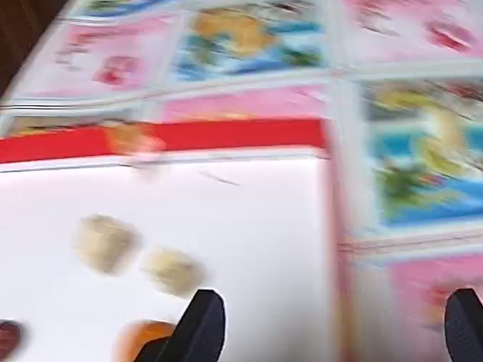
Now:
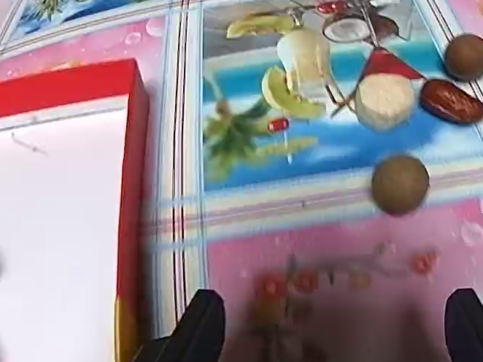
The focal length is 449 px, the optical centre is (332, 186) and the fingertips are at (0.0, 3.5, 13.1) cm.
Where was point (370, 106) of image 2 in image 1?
out of view
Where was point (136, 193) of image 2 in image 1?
[333, 223]
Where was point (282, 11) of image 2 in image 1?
[423, 90]
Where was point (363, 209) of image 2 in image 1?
out of view
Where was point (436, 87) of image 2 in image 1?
out of view
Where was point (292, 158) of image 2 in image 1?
[445, 204]
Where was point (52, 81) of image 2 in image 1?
[242, 127]
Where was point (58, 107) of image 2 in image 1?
[247, 149]
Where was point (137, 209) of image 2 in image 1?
[334, 234]
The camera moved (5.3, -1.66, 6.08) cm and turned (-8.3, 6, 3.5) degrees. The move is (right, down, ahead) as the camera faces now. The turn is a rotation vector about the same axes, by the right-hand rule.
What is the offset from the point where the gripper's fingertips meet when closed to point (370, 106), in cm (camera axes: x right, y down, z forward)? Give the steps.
Same point in image 1: out of view, so can't triangulate
Depth by eye ≈ 18.2 cm
Right of the camera = (x - centre x) × depth / focal length = (370 - 332) × 18.2 / 449 = 1.5 cm
Down from the camera = (y - centre y) × depth / focal length = (106 - 186) × 18.2 / 449 = -3.2 cm
From the fingertips = (right, down, depth) - fingertips = (1.5, -3.2, 18.2) - (0.0, 3.5, 13.1) = (1.5, -6.7, 5.1) cm
Would the fingertips close on that exact spot? no
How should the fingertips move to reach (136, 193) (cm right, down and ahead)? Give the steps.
Same point in image 1: (333, 223)
Lens distortion: too large to triangulate
Depth by eye ≈ 16.3 cm
Right of the camera ≈ -7.6 cm
Down from the camera ≈ 0.3 cm
From the fingertips = (right, down, depth) - fingertips = (-7.6, 0.3, 16.3) - (0.0, 3.5, 13.1) = (-7.6, -3.2, 3.2) cm
Would the fingertips close on that exact spot? no
